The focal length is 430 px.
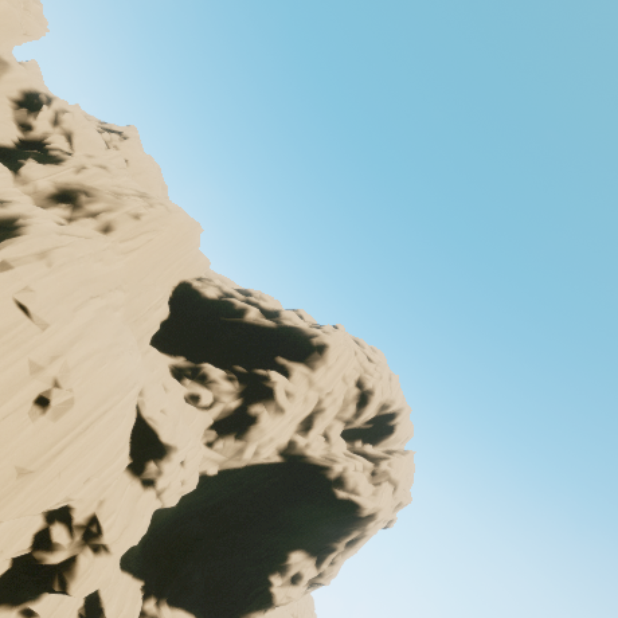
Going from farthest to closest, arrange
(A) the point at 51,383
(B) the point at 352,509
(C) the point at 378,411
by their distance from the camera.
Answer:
(C) the point at 378,411 → (B) the point at 352,509 → (A) the point at 51,383

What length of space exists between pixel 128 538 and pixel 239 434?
9861mm

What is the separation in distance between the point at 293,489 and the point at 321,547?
888 cm

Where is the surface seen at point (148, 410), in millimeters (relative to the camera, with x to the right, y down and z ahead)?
(-9745, 6098, 28690)

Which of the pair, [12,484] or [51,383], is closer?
[12,484]

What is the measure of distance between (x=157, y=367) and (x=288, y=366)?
1069 cm

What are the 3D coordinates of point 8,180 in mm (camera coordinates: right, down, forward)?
(-18800, -8301, 28918)

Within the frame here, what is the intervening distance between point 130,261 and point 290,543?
30.4m

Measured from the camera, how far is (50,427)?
21.6 m

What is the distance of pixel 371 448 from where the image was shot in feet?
153

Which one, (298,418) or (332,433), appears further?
(332,433)

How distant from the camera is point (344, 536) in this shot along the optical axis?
44.7 m

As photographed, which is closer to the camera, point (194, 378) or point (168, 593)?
point (194, 378)

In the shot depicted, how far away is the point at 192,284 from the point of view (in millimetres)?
41900

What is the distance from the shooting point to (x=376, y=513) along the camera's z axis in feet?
140

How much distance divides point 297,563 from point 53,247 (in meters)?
36.7

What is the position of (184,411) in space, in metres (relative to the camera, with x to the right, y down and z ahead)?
(-8.41, 6.94, 31.85)

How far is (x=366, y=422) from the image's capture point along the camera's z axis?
1775 inches

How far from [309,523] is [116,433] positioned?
2474cm

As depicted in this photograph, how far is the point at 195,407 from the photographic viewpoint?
3396 centimetres

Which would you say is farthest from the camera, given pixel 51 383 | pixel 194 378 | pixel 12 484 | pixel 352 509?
pixel 352 509

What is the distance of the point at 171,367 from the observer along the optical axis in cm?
3462

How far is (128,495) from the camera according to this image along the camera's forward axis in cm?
3000
